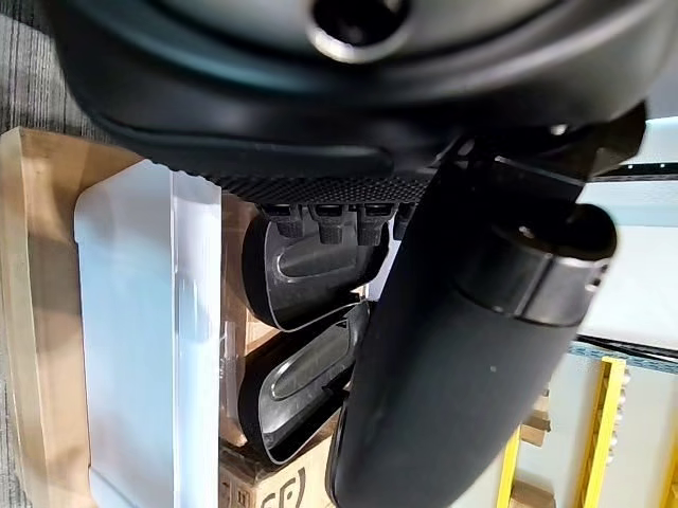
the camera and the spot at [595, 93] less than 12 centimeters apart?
Yes.

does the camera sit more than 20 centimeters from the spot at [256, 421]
Yes.

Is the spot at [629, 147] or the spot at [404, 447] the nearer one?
The spot at [629, 147].

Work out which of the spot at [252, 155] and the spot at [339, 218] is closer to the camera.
The spot at [252, 155].

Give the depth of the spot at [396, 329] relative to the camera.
7.7 centimeters.

